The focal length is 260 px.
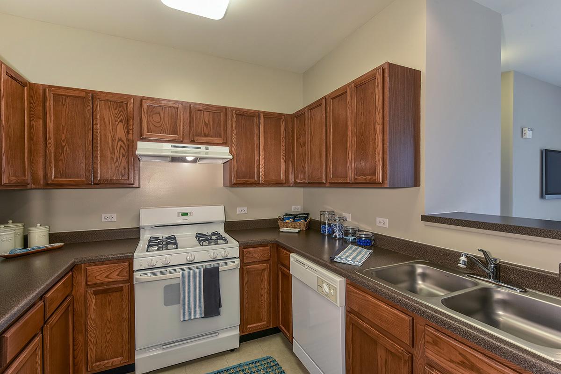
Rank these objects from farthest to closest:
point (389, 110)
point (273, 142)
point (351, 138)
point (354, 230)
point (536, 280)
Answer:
point (273, 142) > point (354, 230) > point (351, 138) > point (389, 110) > point (536, 280)

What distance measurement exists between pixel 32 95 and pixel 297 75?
2.61 metres

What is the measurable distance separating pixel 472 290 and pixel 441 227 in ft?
1.64

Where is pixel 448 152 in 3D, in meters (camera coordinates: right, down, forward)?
(1.20, -0.25, 1.86)

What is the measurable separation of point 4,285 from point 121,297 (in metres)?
0.73

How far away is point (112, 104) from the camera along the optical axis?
89.0 inches

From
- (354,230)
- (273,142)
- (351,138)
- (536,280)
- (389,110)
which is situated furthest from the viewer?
(273,142)

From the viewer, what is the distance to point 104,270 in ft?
6.36

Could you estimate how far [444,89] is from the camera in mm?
1853

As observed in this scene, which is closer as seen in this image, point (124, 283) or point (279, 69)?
point (124, 283)

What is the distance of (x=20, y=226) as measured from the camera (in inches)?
81.1

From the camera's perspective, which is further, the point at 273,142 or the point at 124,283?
the point at 273,142

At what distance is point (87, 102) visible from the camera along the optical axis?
2.17m

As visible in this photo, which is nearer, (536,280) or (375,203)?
(536,280)

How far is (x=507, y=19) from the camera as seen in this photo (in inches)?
85.4

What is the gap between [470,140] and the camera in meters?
1.96

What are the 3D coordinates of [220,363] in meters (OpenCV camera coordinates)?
(-0.50, 1.47, 2.16)

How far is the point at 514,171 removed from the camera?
10.1 ft

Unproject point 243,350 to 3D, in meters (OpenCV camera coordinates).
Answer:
(-0.33, 1.46, 2.32)

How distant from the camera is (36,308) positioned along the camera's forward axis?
1.34 m

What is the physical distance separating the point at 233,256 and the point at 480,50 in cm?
259

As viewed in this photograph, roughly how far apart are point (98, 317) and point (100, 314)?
24 mm

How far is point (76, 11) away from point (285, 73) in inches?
80.8
